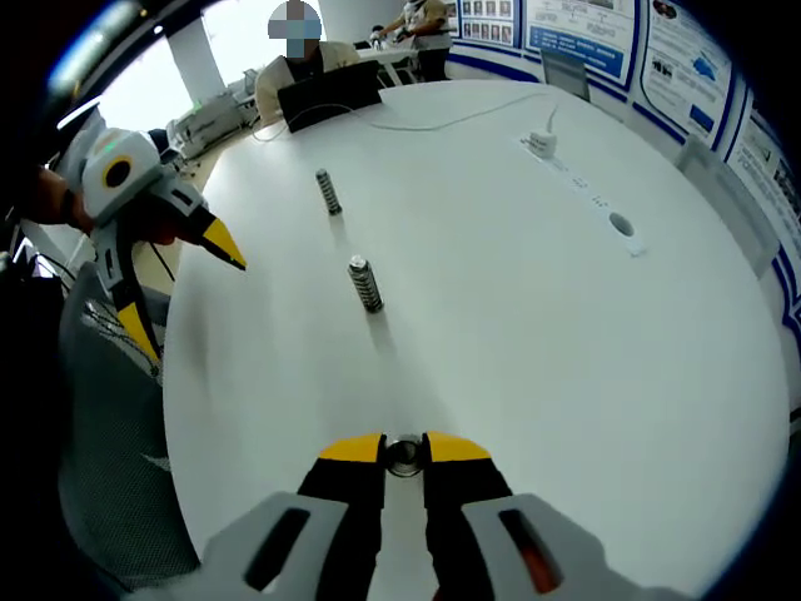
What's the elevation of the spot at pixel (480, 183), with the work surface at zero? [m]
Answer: about 0.000 m
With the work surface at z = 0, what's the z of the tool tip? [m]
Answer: about 0.049 m
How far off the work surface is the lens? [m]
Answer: about 0.188 m
